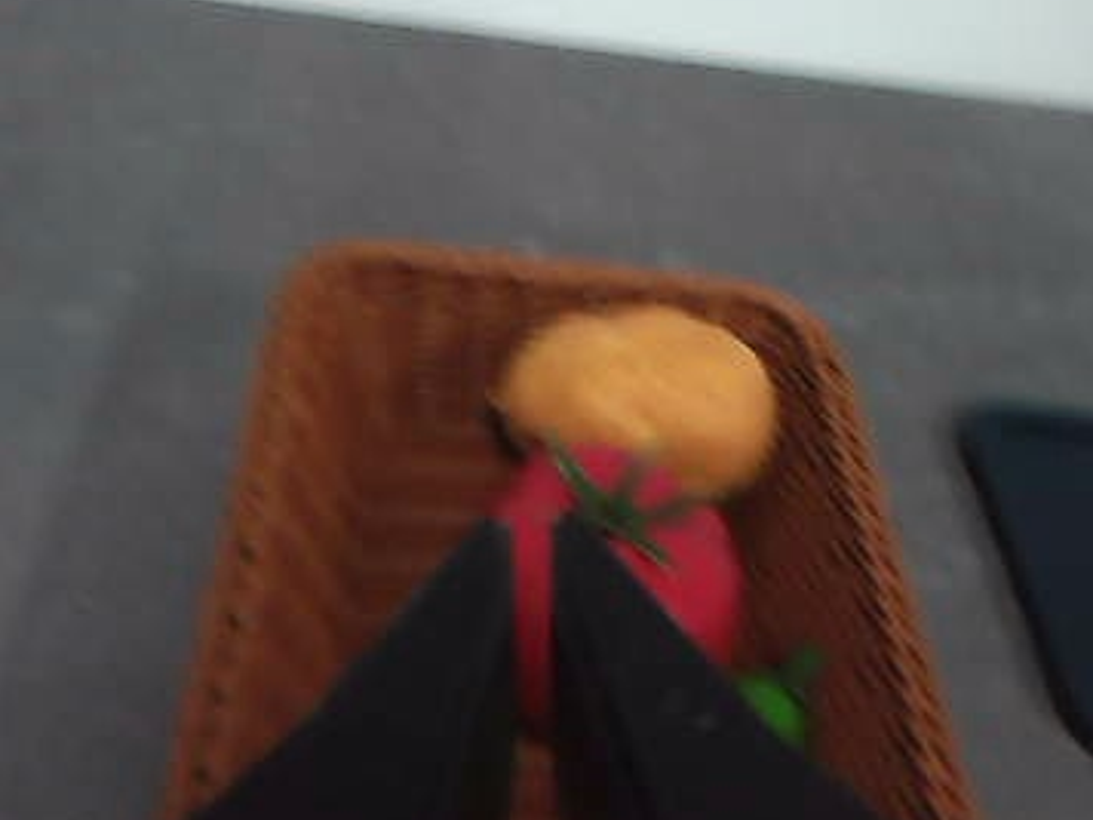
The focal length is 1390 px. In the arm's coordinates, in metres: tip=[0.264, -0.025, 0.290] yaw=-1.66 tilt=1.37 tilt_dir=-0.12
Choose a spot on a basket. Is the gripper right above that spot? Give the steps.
Basket: pixel (342, 502)
Spot straight below the gripper: below the image
Error right in the image ≈ -0.029 m
Error up in the image ≈ 0.241 m
Image right, in the arm's axes = (cos(yaw), sin(yaw)) = (cos(-1.66), sin(-1.66)) = (-0.089, -0.996)
Image up, in the arm's axes = (-sin(yaw), cos(yaw)) = (0.996, -0.089)
Move = error right × image right + error up × image up = -0.029 × (-0.089, -0.996) + 0.241 × (0.996, -0.089) = (0.243, 0.007) m
Goal = tip + move = (0.264, -0.025) + (0.243, 0.007) = (0.507, -0.018) m
Distance to move = √(0.243² + 0.007²) = 0.243 m
Lined up (within 0.02 m)? 0.243 ≥ 0.02, so no
